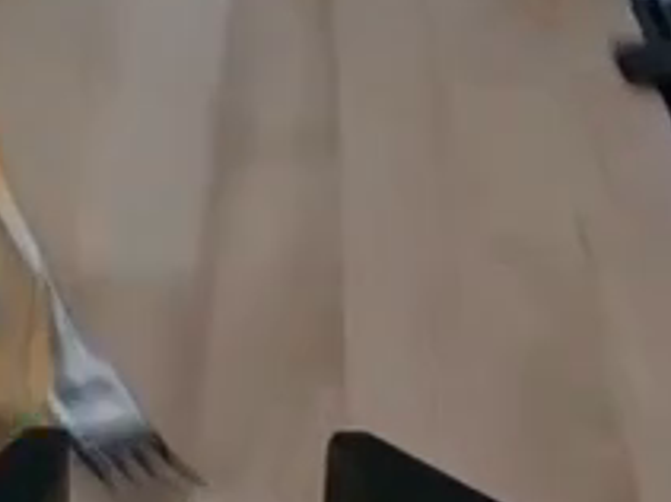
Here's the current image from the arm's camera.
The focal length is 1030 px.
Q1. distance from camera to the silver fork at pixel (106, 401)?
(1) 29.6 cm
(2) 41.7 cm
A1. (1)

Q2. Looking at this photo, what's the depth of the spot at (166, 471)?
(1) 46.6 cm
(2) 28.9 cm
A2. (2)

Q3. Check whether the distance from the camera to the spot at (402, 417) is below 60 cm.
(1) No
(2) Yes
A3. (2)

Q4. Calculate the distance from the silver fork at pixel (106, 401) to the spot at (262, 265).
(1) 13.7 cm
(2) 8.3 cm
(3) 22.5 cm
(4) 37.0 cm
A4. (2)

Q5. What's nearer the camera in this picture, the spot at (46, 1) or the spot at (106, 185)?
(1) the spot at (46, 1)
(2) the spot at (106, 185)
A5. (2)

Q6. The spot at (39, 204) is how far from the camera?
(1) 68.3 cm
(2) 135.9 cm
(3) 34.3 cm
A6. (3)

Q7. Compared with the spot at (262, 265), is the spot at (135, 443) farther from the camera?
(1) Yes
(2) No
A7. (2)

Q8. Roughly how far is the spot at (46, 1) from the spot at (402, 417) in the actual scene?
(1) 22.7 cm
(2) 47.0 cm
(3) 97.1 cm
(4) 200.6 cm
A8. (1)

